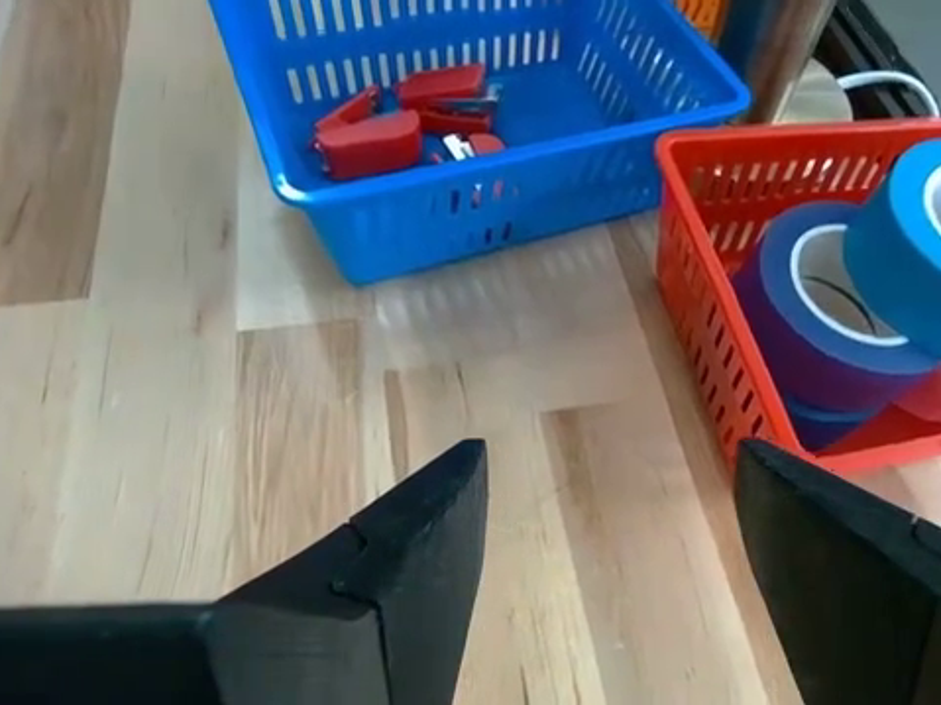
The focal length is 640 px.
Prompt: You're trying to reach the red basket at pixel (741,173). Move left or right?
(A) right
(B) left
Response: (A)

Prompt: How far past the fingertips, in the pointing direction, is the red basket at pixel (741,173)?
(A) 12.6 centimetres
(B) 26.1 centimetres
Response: (A)

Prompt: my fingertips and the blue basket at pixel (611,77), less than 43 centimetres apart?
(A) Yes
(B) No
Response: (A)

